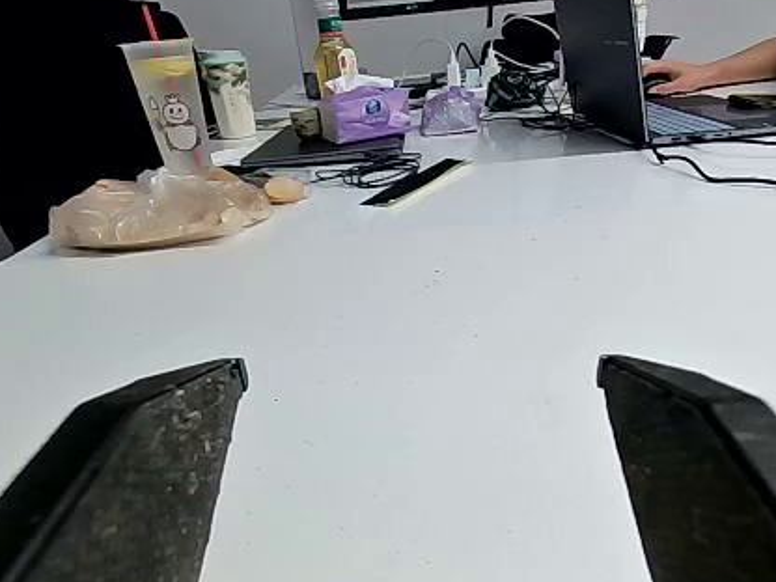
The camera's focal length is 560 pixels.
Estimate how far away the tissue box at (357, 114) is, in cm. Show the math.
Actual size ≈ 14.3 cm
Opposite edges: (321, 120), (408, 107)
Size in the image = √((408 - 321)² + (120 - 107)²) = 88 px
Distance = focal length · actual size / size in the image = 560 · 14.3 / 88 = 91.0 cm
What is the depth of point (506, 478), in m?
0.24
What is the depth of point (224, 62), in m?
1.01
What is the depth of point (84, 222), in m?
0.54
